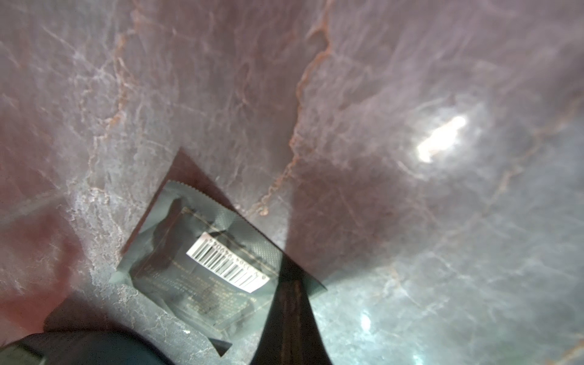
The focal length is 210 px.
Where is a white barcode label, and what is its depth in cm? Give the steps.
Position in the image: (210, 252)
Opposite edges: (195, 242), (258, 288)
Apparent size = sqrt((258 - 195)^2 + (288 - 242)^2) = 78 px
True size: about 3.7 cm
Distance = focal length * true size / apparent size = 210 * 3.7 / 78 = 10.0 cm
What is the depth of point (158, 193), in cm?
8.9
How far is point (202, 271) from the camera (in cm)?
10.5
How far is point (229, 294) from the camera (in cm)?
10.8
